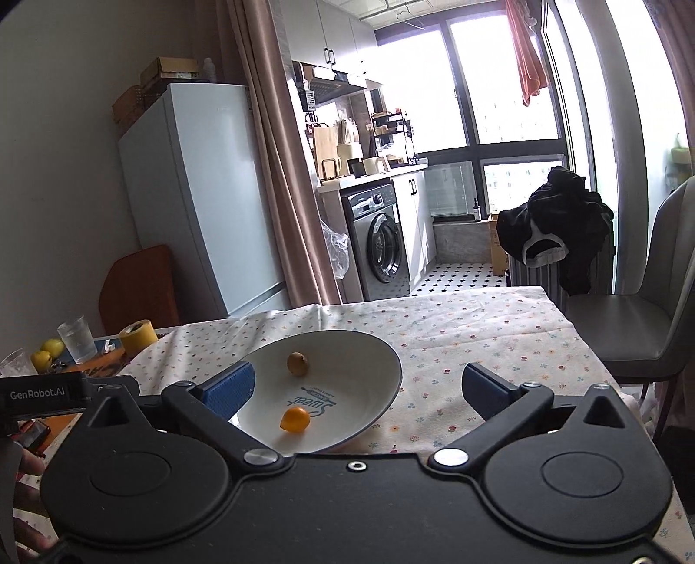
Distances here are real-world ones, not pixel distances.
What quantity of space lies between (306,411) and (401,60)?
9.853 feet

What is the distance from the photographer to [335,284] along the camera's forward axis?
1.46 meters

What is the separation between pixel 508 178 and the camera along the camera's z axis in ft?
7.88

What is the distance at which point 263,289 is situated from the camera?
4.010 feet

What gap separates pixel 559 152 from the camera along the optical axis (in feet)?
6.64

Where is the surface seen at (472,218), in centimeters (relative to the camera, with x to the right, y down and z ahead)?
(100.8, -59.0, 266.0)

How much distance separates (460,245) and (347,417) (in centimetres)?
260.1

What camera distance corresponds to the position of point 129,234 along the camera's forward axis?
3.856 feet

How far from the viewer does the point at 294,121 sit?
121.6 centimetres

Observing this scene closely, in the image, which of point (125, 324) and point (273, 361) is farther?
point (125, 324)

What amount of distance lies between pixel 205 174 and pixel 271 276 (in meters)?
0.48

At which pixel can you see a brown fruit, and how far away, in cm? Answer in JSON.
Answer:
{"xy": [297, 363], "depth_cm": 36.6}

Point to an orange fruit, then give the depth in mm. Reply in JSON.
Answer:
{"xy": [295, 420], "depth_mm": 279}

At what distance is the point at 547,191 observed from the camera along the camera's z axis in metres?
0.99

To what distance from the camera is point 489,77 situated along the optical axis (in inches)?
80.58

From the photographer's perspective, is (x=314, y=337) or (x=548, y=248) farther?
(x=548, y=248)

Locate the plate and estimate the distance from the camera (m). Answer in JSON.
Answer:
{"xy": [369, 347], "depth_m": 0.355}

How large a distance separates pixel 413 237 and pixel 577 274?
59.32 inches

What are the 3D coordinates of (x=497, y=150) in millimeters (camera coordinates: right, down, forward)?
(1151, -1106, 2305)

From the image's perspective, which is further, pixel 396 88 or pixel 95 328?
pixel 396 88
